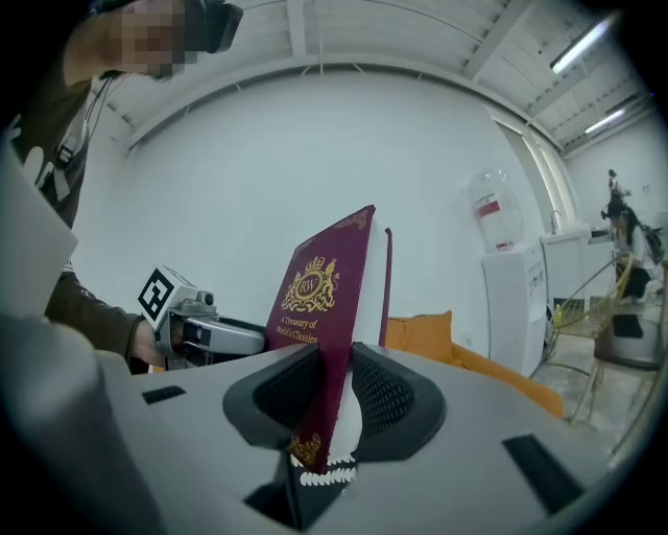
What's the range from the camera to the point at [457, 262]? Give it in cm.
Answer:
77 cm from the camera.
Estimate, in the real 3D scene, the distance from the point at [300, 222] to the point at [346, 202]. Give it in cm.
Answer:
Approximately 25 cm.
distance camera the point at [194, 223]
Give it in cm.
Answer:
73 cm, roughly.
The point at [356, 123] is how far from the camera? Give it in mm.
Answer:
It's about 811 mm away.
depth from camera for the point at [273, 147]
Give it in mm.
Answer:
That's 779 mm.
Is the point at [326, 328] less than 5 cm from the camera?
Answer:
No.
